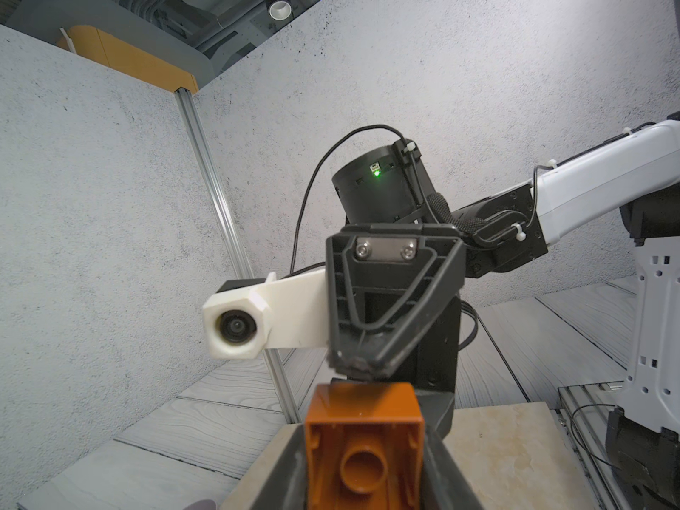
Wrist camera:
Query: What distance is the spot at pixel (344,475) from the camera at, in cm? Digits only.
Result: 7.2
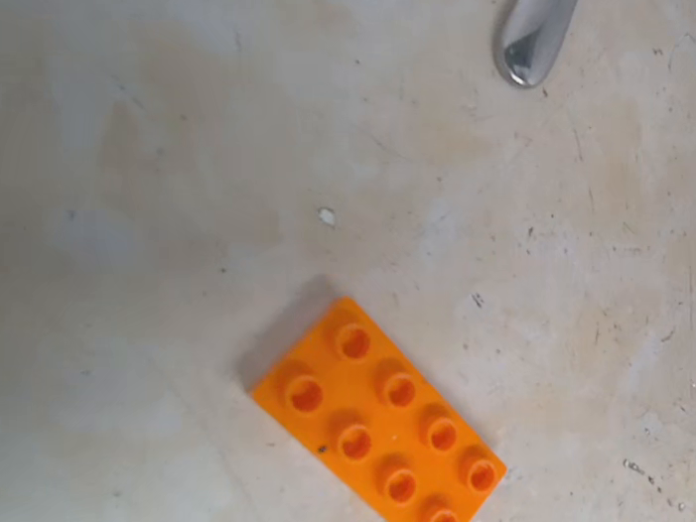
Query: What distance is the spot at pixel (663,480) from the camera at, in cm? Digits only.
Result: 20.6
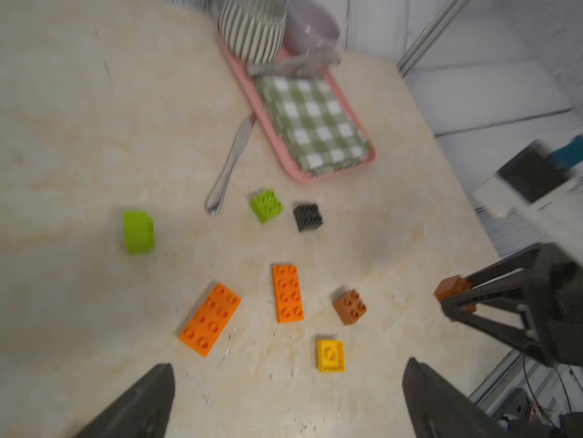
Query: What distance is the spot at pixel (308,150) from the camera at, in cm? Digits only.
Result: 40.3
